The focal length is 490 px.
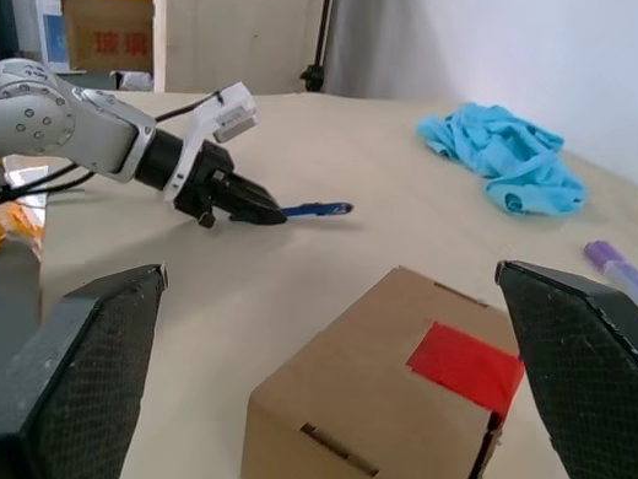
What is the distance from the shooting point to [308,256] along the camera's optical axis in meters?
0.411

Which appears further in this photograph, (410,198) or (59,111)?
(410,198)

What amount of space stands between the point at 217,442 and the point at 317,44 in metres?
1.155

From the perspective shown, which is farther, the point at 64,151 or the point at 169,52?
the point at 169,52

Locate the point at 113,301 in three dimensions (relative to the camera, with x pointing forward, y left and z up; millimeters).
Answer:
(75, 32, -10)

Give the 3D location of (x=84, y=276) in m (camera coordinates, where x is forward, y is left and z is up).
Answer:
(0.341, 0.166, -0.026)

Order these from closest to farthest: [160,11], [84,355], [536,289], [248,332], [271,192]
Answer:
1. [84,355]
2. [536,289]
3. [248,332]
4. [271,192]
5. [160,11]

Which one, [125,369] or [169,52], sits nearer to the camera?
[125,369]

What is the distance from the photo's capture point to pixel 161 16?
3.510 feet

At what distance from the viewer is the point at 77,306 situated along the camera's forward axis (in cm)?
7.2

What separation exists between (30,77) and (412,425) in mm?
317

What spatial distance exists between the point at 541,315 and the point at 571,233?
0.505 meters

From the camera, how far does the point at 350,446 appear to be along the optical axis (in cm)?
18.8

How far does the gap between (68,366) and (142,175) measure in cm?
35.3

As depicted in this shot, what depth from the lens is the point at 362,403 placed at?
20.8cm

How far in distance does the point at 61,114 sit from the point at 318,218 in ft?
0.775

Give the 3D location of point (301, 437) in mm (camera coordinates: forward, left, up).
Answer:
(193, 7, -79)

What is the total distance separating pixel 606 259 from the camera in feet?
1.536

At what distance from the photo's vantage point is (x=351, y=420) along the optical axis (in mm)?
200

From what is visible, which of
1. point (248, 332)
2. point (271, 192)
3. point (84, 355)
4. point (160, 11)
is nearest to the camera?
point (84, 355)

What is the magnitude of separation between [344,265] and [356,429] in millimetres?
219

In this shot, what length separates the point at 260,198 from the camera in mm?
427

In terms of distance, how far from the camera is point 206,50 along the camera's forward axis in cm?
113.3
